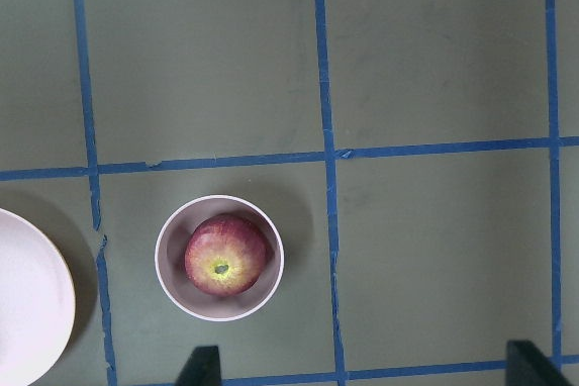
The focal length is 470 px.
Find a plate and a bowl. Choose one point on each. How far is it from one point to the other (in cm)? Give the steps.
Plate: pixel (36, 289), depth ~ 48.5 cm
Bowl: pixel (203, 305), depth ~ 45.5 cm
Gap in the image plane ~ 18.2 cm
Depth gap = 48.5 - 45.5 = 3.0 cm
Total distance = sqrt(gap in the image plane**2 + depth gap**2) = sqrt(18.2**2 + 3.0**2) = 18.4 cm
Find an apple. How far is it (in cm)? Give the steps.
Location: (225, 255)
Edges: (207, 292), (244, 219)
Span in the image = sqrt((244 - 207)**2 + (292 - 219)**2) = 82 px
Actual span ~ 7.5 cm
Distance = focal length * actual span / span in the image = 470 * 7.5 / 82 = 43.0 cm
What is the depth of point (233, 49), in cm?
47.5
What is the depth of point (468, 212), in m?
0.494
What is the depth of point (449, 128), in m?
0.486
